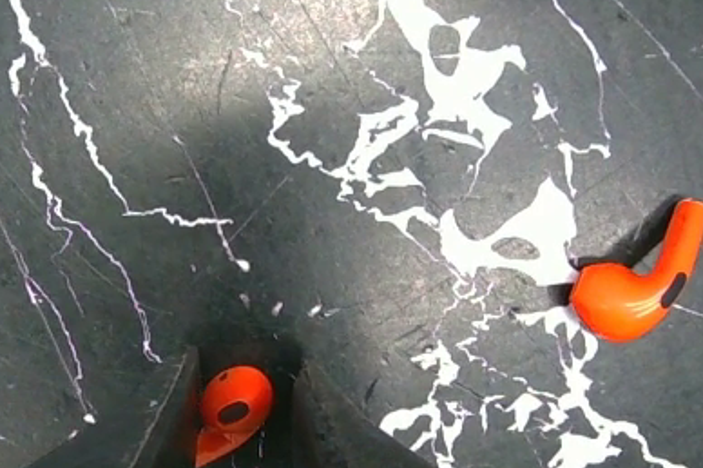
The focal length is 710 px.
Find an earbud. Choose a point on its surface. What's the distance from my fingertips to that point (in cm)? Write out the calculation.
Where the fingertips would meet: pixel (242, 369), depth ≈ 14.9 cm
Earbud: pixel (620, 302), depth ≈ 13.6 cm
Forward = object depth − fingertip depth = 13.6 − 14.9 = -1.3 cm
Right of the fingertips ≈ 7.3 cm
Down from the fingertips ≈ -1.4 cm
Straight-line distance = √(forward² + right² + down²) = √((-1.3)² + 7.3² + (-1.4)²) = 7.5 cm
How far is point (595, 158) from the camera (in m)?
0.142
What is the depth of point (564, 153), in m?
0.142
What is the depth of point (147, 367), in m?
0.152
